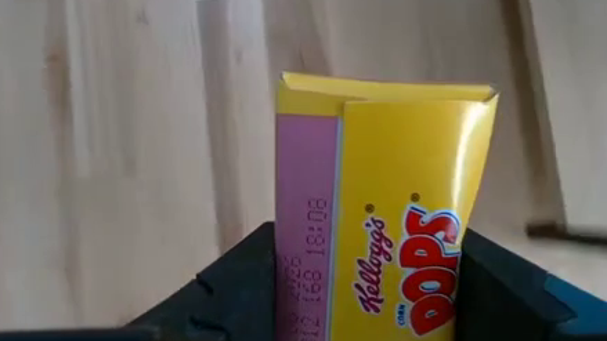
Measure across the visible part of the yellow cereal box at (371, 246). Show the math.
True span ≈ 3.5 cm
Opposite edges: (277, 240), (459, 252)
Span in pixels = √((459 − 277)² + (252 − 240)²) = 182 px
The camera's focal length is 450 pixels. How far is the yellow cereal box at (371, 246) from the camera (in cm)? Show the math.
Distance from the camera = focal length × true span / span in pixels = 450 × 3.5 / 182 = 8.7 cm
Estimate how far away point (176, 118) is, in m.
0.294
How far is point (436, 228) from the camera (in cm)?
8.3
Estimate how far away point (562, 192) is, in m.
0.256
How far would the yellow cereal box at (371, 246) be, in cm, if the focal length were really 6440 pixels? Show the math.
Distance from the camera = focal length × true span / span in pixels = 6440 × 3.5 / 182 = 123.8 cm
